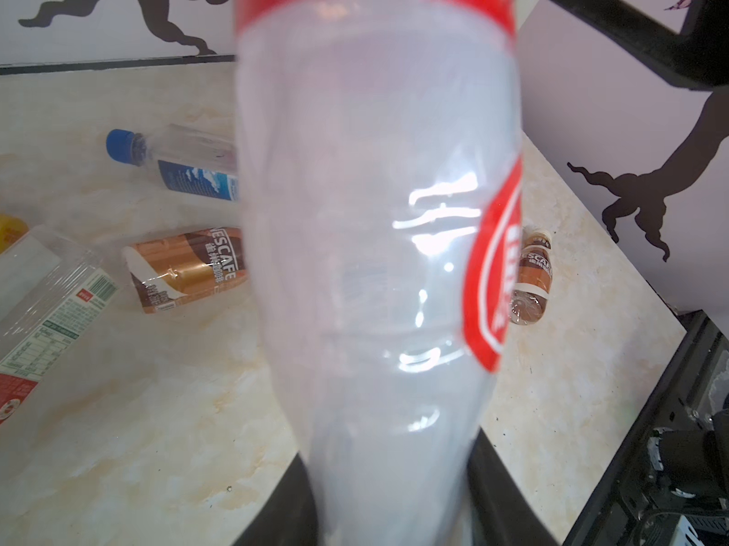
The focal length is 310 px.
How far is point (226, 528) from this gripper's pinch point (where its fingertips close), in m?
0.241

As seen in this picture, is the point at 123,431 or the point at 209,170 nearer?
the point at 123,431

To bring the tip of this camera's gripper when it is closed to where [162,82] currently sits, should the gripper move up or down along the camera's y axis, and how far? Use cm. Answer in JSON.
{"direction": "up", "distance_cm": 27.9}

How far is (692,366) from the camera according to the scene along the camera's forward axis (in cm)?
45.1

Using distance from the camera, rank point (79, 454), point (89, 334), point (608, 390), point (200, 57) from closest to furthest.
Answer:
1. point (79, 454)
2. point (89, 334)
3. point (608, 390)
4. point (200, 57)

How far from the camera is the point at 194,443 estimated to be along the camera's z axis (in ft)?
0.894

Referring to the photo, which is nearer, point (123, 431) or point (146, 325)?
point (123, 431)

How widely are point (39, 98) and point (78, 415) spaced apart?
326mm

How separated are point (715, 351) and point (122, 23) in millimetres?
1013

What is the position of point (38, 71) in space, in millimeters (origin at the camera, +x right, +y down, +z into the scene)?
(-369, -215, 374)

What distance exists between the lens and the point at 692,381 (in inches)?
17.15

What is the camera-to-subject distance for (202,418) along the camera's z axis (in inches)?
11.04

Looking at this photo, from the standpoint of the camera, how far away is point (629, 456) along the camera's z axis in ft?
1.193

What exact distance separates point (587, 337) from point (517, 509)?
474mm

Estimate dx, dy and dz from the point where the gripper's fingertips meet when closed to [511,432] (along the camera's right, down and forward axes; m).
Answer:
(0.161, 0.124, 0.245)

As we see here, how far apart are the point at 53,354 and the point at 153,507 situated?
132 mm

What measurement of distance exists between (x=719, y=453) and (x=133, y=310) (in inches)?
23.45

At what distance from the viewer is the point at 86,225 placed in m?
0.320

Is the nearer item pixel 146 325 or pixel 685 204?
pixel 146 325

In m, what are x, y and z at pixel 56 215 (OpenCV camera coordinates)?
(-0.291, -0.052, 0.316)

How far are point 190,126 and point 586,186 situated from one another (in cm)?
72.4

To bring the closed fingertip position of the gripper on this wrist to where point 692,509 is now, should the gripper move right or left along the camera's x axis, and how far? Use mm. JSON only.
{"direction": "right", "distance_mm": 353}

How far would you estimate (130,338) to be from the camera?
0.291 metres

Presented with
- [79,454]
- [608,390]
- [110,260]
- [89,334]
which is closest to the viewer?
[79,454]

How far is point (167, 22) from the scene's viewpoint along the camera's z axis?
0.428m

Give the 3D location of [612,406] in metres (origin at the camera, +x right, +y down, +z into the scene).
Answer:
(0.335, 0.169, 0.389)

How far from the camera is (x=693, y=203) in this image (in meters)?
0.474
